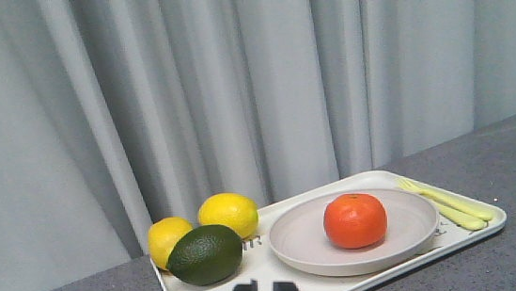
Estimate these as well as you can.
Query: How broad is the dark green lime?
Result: 3 inches
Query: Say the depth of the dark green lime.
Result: 19 inches
